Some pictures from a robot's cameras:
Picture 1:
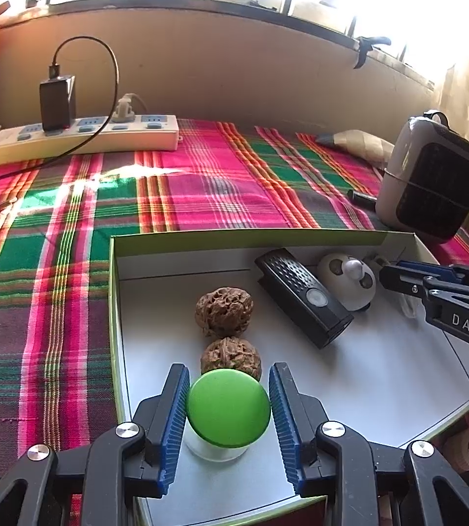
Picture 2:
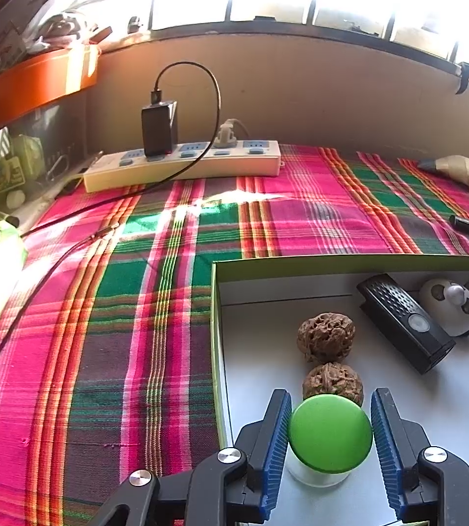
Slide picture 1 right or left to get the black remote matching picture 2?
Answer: right
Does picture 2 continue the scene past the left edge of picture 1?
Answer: yes
